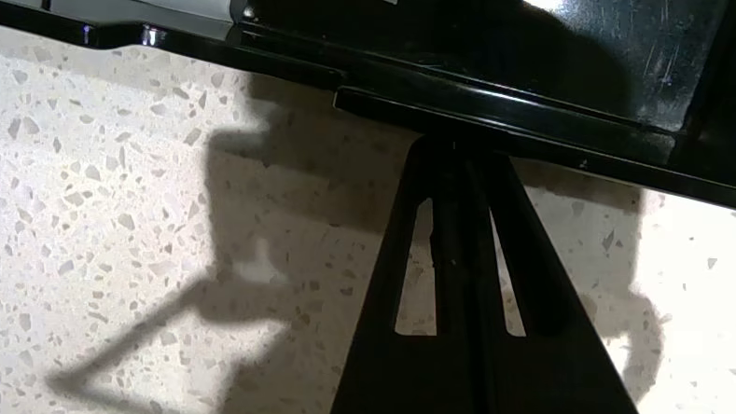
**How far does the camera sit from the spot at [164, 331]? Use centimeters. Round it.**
About 19 cm.

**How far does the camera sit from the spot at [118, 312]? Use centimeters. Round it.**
About 19 cm.

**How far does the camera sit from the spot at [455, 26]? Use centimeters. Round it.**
About 15 cm.

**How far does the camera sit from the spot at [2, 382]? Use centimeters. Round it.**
About 20 cm.

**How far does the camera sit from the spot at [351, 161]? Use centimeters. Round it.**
About 16 cm.

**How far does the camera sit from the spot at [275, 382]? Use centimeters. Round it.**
About 19 cm.

